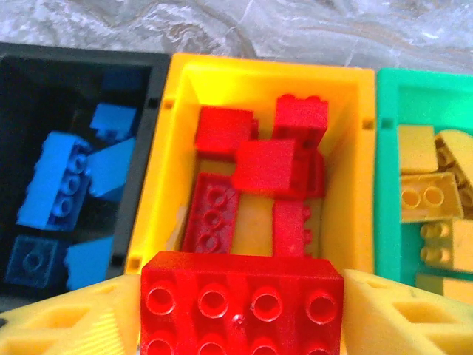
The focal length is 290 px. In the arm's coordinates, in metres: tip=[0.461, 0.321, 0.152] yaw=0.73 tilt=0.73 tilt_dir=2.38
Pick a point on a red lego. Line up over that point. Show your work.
Red lego: at (212, 303)
Going straight down, the gripper lands at: (240, 287)
Gap right in the picture ≈ -0.008 m
Gap up in the picture ≈ -0.003 m
Picture right, in the arm's axes = (cos(yaw), sin(yaw)) = (cos(0.73), sin(0.73)) = (0.745, 0.667)
Picture up, in the arm's axes = (-sin(yaw), cos(yaw)) = (-0.667, 0.745)
Move = gap right · picture right + gap up · picture up = -0.008 · (0.745, 0.667) + (-0.003) · (-0.667, 0.745) = (-0.004, -0.008) m
Goal = tip + move = (0.461, 0.321) + (-0.004, -0.008) = (0.457, 0.313) m
Length of the move = √((-0.004)² + (-0.008)²) = 0.009 m
Lined up already (within 0.02 m)? 0.009 < 0.02, so yes
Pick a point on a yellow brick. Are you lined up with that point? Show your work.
Yellow brick: at (417, 155)
Going straight down, the gripper lands at: (240, 287)
Gap right in the picture ≈ 0.116 m
Gap up in the picture ≈ 0.075 m
Picture right, in the arm's axes = (cos(yaw), sin(yaw)) = (cos(0.73), sin(0.73)) = (0.745, 0.667)
Picture up, in the arm's axes = (-sin(yaw), cos(yaw)) = (-0.667, 0.745)
Move = gap right · picture right + gap up · picture up = 0.116 · (0.745, 0.667) + 0.075 · (-0.667, 0.745) = (0.036, 0.133) m
Goal = tip + move = (0.461, 0.321) + (0.036, 0.133) = (0.497, 0.454) m
Length of the move = √(0.036² + 0.133²) = 0.138 m
Lined up (within 0.02 m)? 0.138 ≥ 0.02, so no
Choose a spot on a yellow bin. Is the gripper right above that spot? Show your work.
Yellow bin: at (201, 80)
Going straight down, the gripper lands at: (240, 287)
Gap right in the picture ≈ -0.026 m
Gap up in the picture ≈ 0.119 m
Picture right, in the arm's axes = (cos(yaw), sin(yaw)) = (cos(0.73), sin(0.73)) = (0.745, 0.667)
Picture up, in the arm's axes = (-sin(yaw), cos(yaw)) = (-0.667, 0.745)
Move = gap right · picture right + gap up · picture up = -0.026 · (0.745, 0.667) + 0.119 · (-0.667, 0.745) = (-0.099, 0.071) m
Goal = tip + move = (0.461, 0.321) + (-0.099, 0.071) = (0.362, 0.392) m
Length of the move = √((-0.099)² + 0.071²) = 0.122 m
Lined up (within 0.02 m)? 0.122 ≥ 0.02, so no
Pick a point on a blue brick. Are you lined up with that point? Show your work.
Blue brick: at (56, 190)
Going straight down, the gripper lands at: (240, 287)
Gap right in the picture ≈ -0.126 m
Gap up in the picture ≈ 0.056 m
Picture right, in the arm's axes = (cos(yaw), sin(yaw)) = (cos(0.73), sin(0.73)) = (0.745, 0.667)
Picture up, in the arm's axes = (-sin(yaw), cos(yaw)) = (-0.667, 0.745)
Move = gap right · picture right + gap up · picture up = -0.126 · (0.745, 0.667) + 0.056 · (-0.667, 0.745) = (-0.131, -0.042) m
Goal = tip + move = (0.461, 0.321) + (-0.131, -0.042) = (0.330, 0.279) m
Length of the move = √((-0.131)² + (-0.042)²) = 0.138 m
Lined up (within 0.02 m)? 0.138 ≥ 0.02, so no
